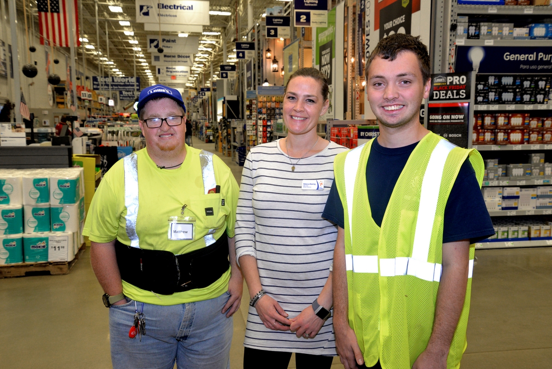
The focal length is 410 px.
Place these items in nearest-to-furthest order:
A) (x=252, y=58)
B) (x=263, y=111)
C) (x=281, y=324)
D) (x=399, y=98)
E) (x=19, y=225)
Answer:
(x=399, y=98) → (x=281, y=324) → (x=19, y=225) → (x=263, y=111) → (x=252, y=58)

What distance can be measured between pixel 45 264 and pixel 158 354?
3480mm

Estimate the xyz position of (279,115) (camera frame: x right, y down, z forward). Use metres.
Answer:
(0.09, -1.76, 10.42)

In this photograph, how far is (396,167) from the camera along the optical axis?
1313 mm

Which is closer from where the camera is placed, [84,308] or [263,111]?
[84,308]

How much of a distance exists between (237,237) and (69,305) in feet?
8.98

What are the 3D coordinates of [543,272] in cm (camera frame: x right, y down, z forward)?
(278, 92, 426)

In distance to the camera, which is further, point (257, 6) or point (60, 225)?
point (257, 6)

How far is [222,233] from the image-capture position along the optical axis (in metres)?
1.76

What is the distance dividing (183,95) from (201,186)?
1907 inches

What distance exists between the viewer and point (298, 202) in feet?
5.35

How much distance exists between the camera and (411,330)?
49.8 inches

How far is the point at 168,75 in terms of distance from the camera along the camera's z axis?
20.3 meters

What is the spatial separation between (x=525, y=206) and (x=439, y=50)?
241 cm

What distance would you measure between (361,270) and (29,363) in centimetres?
263

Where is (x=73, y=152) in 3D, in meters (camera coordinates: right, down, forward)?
(-3.12, -0.50, 6.32)

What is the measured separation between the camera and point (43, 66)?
18984 mm

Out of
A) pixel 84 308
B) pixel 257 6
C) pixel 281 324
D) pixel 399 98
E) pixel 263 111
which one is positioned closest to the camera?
pixel 399 98

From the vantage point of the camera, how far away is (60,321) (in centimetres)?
339

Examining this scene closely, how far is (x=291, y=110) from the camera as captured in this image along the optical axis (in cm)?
169

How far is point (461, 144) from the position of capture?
397 centimetres

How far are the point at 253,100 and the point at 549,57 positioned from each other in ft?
28.3

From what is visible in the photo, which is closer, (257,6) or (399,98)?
(399,98)
